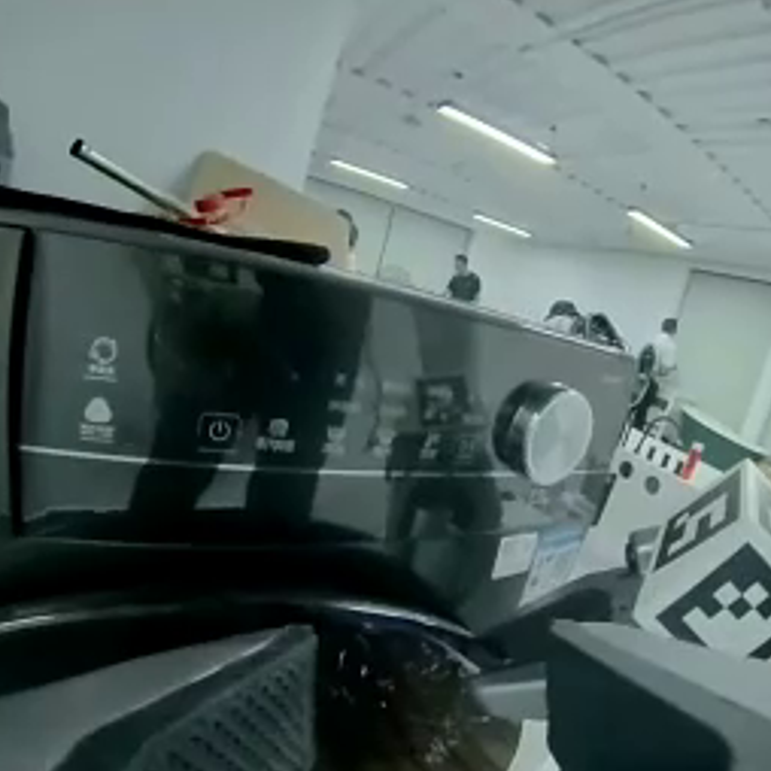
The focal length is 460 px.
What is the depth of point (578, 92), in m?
2.961
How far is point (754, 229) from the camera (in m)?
4.086
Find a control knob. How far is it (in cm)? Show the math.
Location: (544, 432)
Opposite edges: (517, 475), (569, 386)
Size in the image = sqrt((569 - 517)^2 + (475 - 386)^2) = 103 px
Physical size ≈ 6.5 cm
Depth = focal length * physical size / size in the image = 460 * 6.5 / 103 = 29.0 cm
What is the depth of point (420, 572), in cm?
27.6
